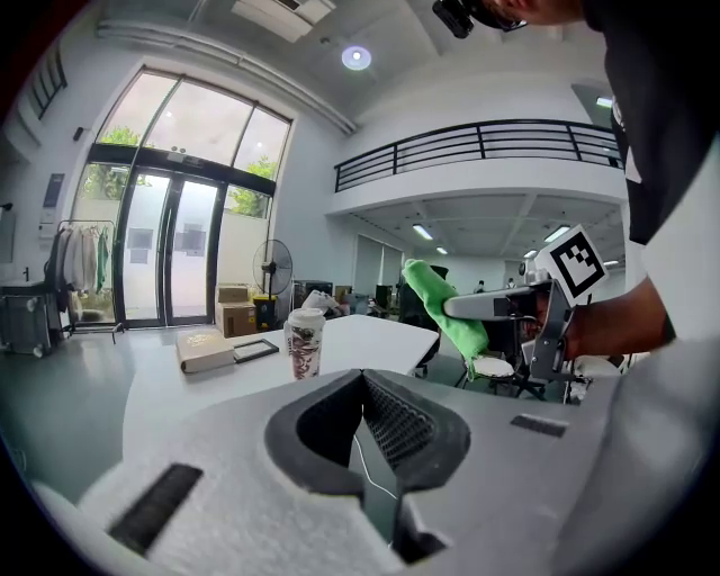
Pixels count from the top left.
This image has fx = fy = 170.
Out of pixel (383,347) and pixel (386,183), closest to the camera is pixel (383,347).
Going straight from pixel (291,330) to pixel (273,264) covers 2.2 metres.
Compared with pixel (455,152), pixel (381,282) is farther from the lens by 3.7 metres.
